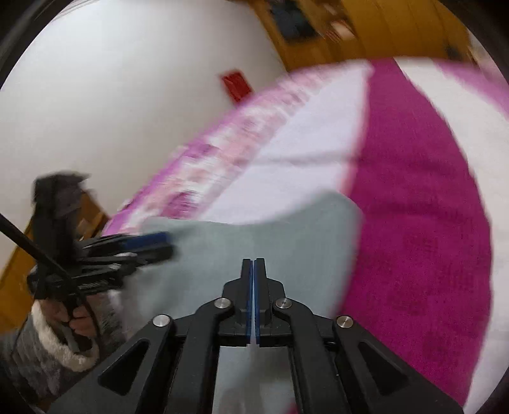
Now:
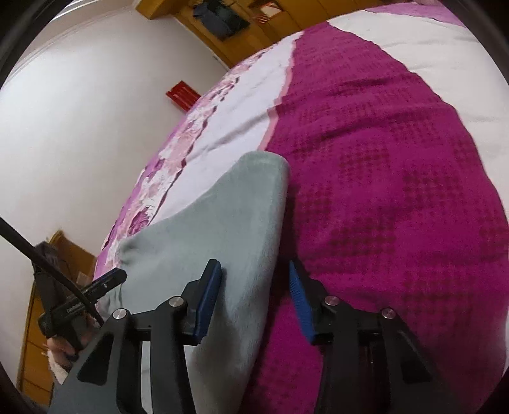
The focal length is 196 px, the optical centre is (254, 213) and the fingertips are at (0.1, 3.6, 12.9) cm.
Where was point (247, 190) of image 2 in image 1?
[326, 230]
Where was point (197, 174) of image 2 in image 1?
[263, 184]
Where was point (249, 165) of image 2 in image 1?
[331, 206]
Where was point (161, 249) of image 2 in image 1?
[220, 251]
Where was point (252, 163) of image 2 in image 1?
[333, 205]
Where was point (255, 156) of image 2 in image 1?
[337, 198]
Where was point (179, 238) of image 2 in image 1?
[247, 249]
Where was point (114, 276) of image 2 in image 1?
[161, 252]
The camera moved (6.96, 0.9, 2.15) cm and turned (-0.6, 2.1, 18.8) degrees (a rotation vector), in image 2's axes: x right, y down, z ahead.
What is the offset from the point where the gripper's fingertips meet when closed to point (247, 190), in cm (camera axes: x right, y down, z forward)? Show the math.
In image 1: (326, 230)
Lens distortion: too large to triangulate
Depth ≈ 13.4 cm
Right of the camera = (x − centre x) × depth ÷ focal length = (247 − 254) × 13.4 ÷ 196 = -0.5 cm
Down from the camera = (y − centre y) × depth ÷ focal length = (190 − 213) × 13.4 ÷ 196 = -1.6 cm
From the fingertips = (right, down, depth) − fingertips = (-0.5, -1.6, 13.4) − (0.1, 3.6, 12.9) = (-0.6, -5.2, 0.5) cm
Between the fingers? no
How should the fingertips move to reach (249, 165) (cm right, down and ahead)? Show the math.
In image 1: (331, 206)
Lens distortion: too large to triangulate
Depth ≈ 14.1 cm
Right of the camera = (x − centre x) × depth ÷ focal length = (249 − 254) × 14.1 ÷ 196 = -0.4 cm
Down from the camera = (y − centre y) × depth ÷ focal length = (165 − 213) × 14.1 ÷ 196 = -3.5 cm
From the fingertips = (right, down, depth) − fingertips = (-0.4, -3.5, 14.1) − (0.1, 3.6, 12.9) = (-0.5, -7.1, 1.2) cm
Between the fingers? no
